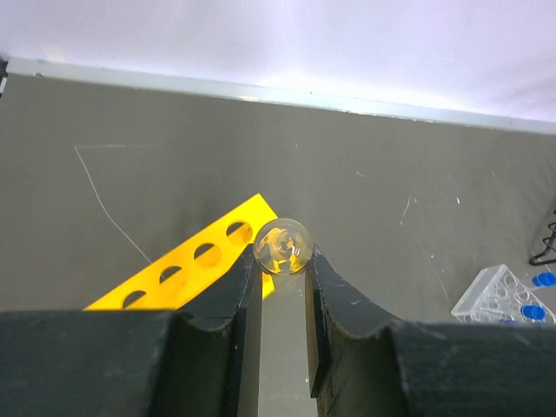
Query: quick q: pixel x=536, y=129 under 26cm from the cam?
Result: no
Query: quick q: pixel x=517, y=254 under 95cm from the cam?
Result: yes
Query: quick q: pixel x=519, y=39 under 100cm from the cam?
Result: yes
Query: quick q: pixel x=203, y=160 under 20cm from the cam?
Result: no
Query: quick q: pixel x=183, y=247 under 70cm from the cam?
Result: yes
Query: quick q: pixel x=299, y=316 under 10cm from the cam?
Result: no
